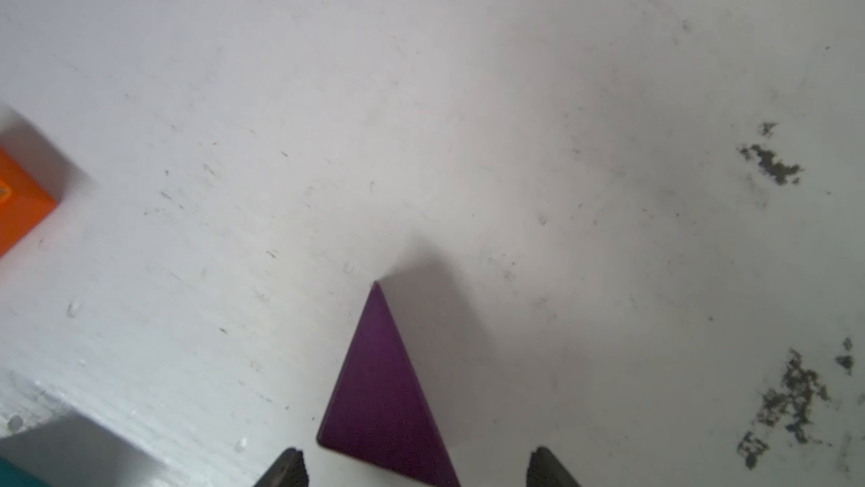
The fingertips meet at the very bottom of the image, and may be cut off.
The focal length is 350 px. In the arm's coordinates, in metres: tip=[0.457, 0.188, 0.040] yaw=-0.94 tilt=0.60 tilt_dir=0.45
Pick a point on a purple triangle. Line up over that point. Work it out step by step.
Purple triangle: at (384, 391)
Spot straight below the gripper: (410, 437)
Error right in the picture ≈ -0.010 m
Error up in the picture ≈ 0.020 m
Picture right, in the arm's axes = (cos(yaw), sin(yaw)) = (cos(-0.94), sin(-0.94)) = (0.590, -0.808)
Picture up, in the arm's axes = (-sin(yaw), cos(yaw)) = (0.808, 0.590)
Move = error right × picture right + error up × picture up = -0.010 × (0.590, -0.808) + 0.020 × (0.808, 0.590) = (0.010, 0.020) m
Target = tip + move = (0.457, 0.188) + (0.010, 0.020) = (0.467, 0.208) m
Length of the move = √(0.010² + 0.020²) = 0.022 m
Lined up to begin with (within 0.02 m)? 0.022 ≥ 0.02, so no
